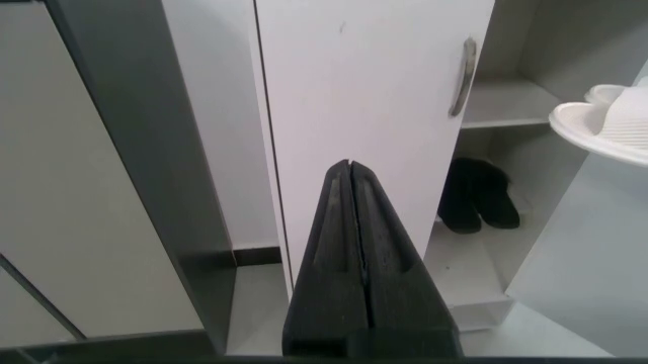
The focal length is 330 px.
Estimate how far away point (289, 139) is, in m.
0.401
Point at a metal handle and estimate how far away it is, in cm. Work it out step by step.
Location: (469, 44)
Opposite edges: (456, 115), (473, 39)
Size in the image = sqrt((473 - 456)^2 + (115 - 39)^2) = 78 px
Real size ≈ 8.6 cm
Depth = focal length * real size / size in the image = 330 * 8.6 / 78 = 36.4 cm
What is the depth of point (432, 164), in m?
0.446
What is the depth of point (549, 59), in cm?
55.5
